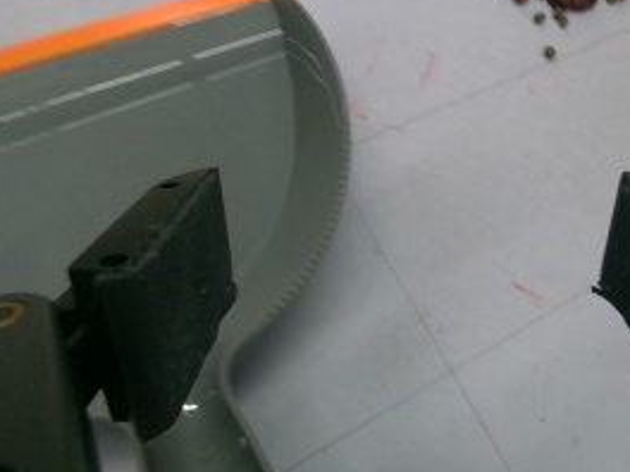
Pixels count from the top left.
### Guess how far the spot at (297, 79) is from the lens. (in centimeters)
21.1 centimeters

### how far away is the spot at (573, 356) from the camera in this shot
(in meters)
0.172 meters

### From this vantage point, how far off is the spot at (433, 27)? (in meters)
0.223 meters

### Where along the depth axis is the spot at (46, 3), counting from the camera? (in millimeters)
221 millimeters

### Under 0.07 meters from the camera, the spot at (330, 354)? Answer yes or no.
no

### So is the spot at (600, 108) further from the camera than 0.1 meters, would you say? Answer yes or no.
yes

